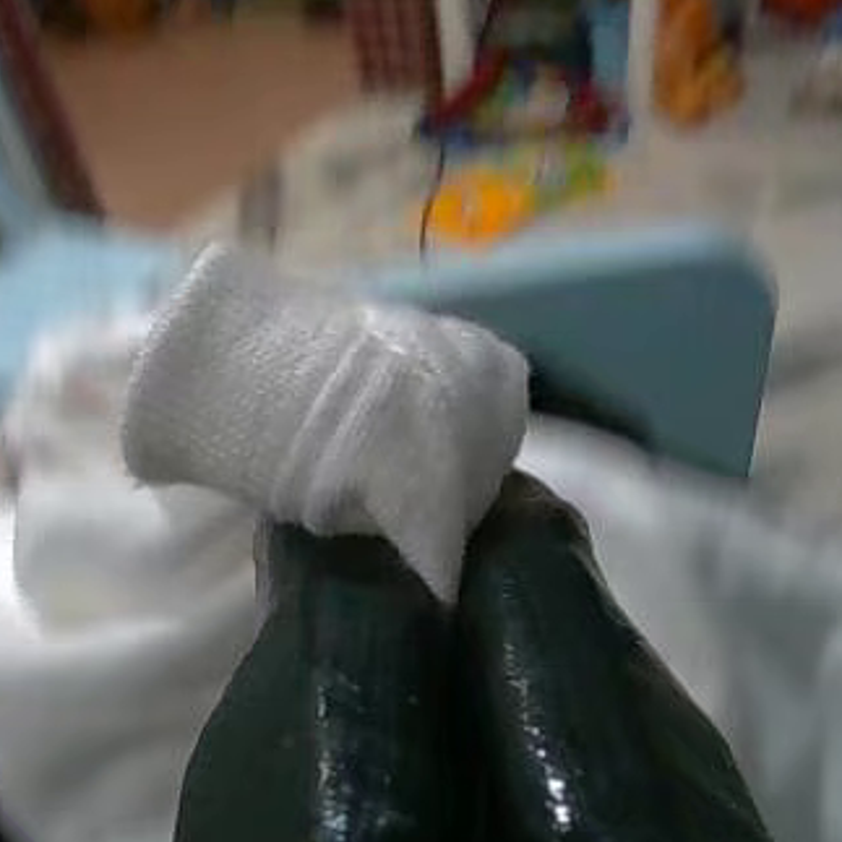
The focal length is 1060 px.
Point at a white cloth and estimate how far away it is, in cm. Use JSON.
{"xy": [350, 415], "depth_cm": 7.4}
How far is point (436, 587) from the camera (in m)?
0.07
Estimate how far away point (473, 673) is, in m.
0.07
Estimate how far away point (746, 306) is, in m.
0.46
